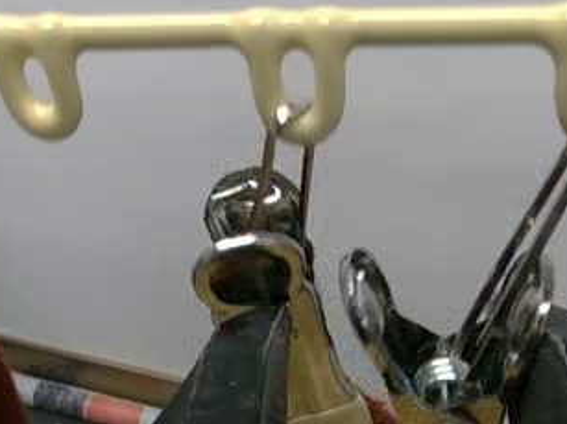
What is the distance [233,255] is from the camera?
104mm

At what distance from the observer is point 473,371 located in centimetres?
8.7

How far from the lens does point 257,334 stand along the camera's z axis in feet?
0.278

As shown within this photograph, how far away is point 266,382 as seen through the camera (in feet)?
0.255

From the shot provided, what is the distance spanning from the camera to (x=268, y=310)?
90mm

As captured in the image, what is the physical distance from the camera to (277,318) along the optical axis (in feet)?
0.289

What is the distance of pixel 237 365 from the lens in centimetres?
7.9
